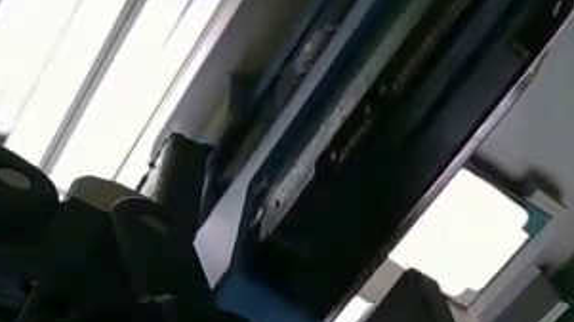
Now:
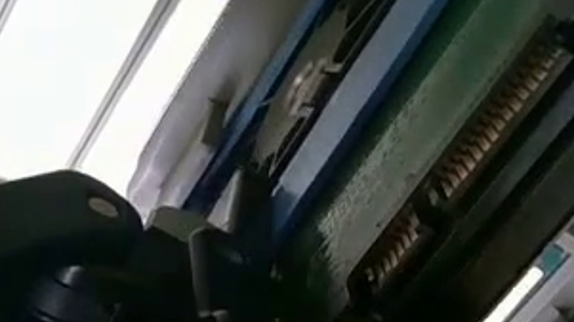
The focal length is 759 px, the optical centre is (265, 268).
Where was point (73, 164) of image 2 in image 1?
[71, 119]
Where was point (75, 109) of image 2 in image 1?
[71, 67]
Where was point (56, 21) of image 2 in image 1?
out of view
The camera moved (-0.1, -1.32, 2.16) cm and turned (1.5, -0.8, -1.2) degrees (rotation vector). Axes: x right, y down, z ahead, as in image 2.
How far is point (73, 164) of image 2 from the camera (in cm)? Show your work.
In image 1: (71, 119)
Lens distortion: small
Without the rotation = (71, 119) rotated by (-1.5, 0.8, 1.2) degrees = (86, 136)
Disparity in y = 136 − 164 = -28 px
Pixels from centre = 136 − 268 = -132 px
Depth = (focal length × move down − pixels from centre × move ahead) ÷ disparity = (759 × (-1.32) − (-132) × 2.16) ÷ (-28) = (-1001.88 − (-285.12)) ÷ (-28) = -716.76 ÷ (-28) = 25.6 cm
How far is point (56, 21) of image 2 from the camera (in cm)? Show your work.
In image 1: out of view, so can't triangulate
Depth ≈ 22.6 cm
